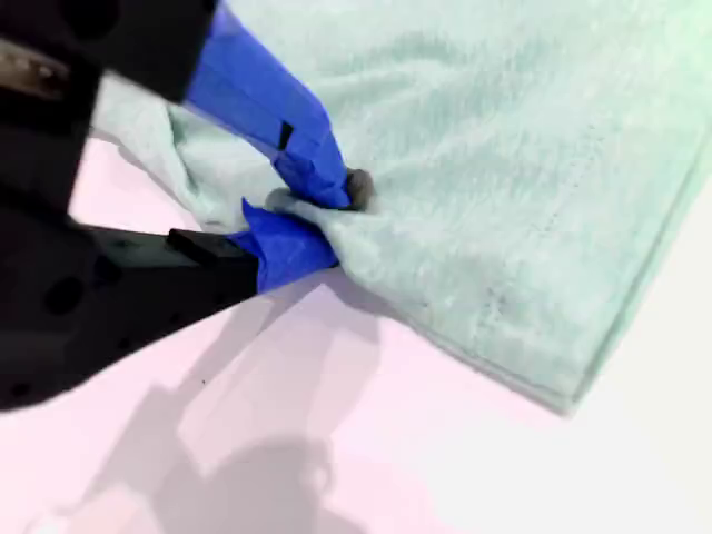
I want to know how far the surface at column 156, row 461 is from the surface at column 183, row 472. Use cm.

Roughly 0.9 centimeters.

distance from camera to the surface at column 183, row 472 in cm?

Roughly 12.2 centimeters.

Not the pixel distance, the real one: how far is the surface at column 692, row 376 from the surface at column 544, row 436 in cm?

Roughly 3.3 centimeters.

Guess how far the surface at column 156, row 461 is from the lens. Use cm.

Roughly 12.6 centimeters.

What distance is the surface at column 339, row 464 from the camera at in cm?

Roughly 11.3 centimeters.

